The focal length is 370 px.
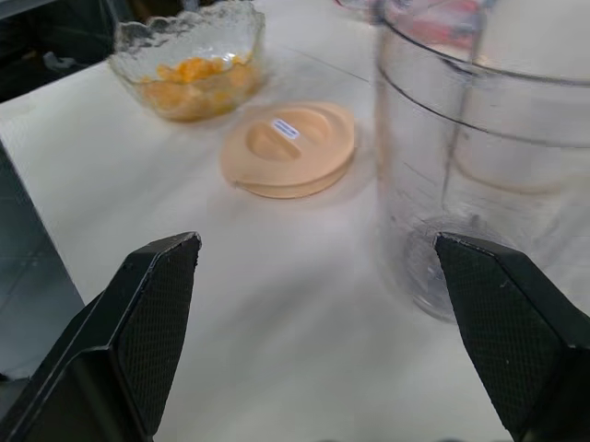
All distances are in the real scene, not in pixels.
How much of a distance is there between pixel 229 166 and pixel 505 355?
0.30 metres

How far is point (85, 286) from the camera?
28.3 cm

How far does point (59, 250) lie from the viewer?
0.31 meters

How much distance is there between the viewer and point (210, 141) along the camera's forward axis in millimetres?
390

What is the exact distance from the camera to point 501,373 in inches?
2.76

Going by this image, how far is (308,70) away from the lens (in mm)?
468

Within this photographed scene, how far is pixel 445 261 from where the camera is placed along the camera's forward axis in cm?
9.5

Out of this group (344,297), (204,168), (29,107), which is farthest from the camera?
(29,107)

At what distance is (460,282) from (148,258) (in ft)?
0.23

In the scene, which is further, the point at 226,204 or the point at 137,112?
the point at 137,112

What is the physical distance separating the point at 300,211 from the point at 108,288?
0.810 feet

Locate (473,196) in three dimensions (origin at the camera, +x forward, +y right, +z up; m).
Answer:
(0.140, 0.071, 0.010)

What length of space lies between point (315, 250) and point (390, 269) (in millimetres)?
57

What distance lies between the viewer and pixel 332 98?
41.8 centimetres

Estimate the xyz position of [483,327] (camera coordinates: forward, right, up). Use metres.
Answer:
(0.076, 0.041, -0.022)

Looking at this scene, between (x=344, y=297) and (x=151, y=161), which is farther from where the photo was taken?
(x=151, y=161)

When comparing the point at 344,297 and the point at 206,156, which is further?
the point at 206,156

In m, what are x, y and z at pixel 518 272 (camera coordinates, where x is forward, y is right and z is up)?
(0.070, 0.044, -0.010)

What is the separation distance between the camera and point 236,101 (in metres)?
0.42

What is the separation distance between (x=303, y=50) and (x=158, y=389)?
1.701 ft

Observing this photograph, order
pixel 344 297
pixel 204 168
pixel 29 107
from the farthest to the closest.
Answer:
pixel 29 107 > pixel 204 168 > pixel 344 297

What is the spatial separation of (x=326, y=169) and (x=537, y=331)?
0.27 m

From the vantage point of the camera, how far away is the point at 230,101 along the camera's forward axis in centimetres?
42.0
